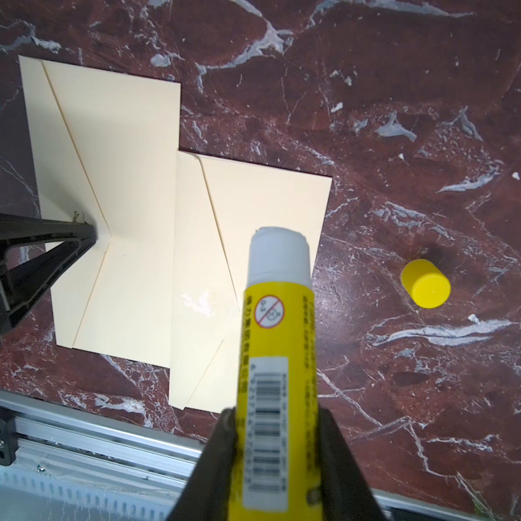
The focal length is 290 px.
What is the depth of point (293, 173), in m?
0.205
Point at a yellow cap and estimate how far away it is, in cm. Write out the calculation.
Location: (426, 285)
Endpoints: (411, 297), (438, 270)
Span in pixels = sqrt((438 - 411)**2 + (297 - 270)**2) = 38 px
Actual span ~ 2.4 cm
Depth = focal length * actual span / span in pixels = 290 * 2.4 / 38 = 18.3 cm
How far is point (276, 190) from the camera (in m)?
0.210
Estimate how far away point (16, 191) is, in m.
0.230
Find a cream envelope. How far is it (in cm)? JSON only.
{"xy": [102, 118], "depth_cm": 20.5}
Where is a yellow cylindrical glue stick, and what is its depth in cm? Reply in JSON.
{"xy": [276, 473], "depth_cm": 7.0}
